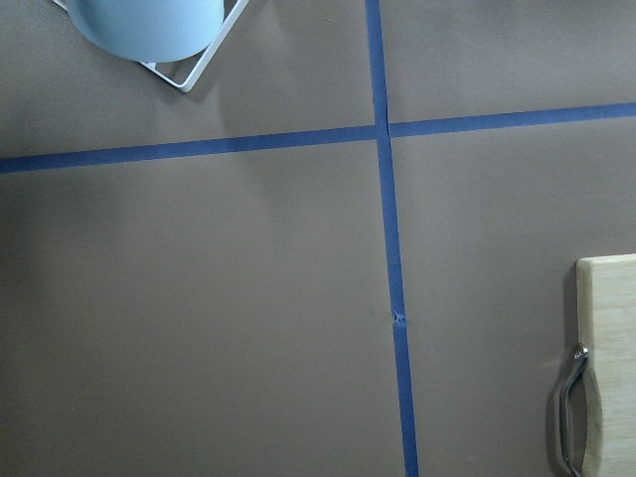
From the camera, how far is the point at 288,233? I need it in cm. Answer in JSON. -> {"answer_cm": 32.4}
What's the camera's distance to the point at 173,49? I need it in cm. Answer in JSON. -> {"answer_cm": 21.8}
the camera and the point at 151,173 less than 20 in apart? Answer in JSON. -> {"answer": true}
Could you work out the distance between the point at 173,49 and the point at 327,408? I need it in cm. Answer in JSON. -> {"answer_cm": 25.2}
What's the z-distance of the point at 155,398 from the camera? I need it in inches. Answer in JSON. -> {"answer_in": 12.9}
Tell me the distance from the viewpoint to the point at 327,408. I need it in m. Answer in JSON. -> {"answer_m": 0.333}
